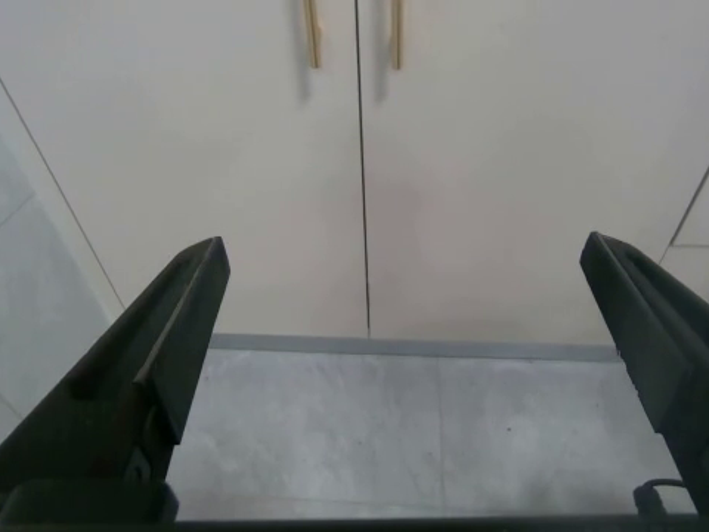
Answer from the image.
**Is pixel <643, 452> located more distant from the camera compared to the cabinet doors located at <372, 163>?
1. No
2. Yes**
2.

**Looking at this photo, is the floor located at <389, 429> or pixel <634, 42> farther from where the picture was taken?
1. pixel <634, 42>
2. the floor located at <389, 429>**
2.

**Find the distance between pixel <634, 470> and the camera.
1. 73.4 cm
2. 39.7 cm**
1.

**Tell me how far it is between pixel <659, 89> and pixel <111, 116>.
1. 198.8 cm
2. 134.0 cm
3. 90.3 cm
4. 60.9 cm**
4.

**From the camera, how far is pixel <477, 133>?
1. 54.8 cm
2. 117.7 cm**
1.

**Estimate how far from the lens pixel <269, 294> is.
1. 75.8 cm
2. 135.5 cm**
1.

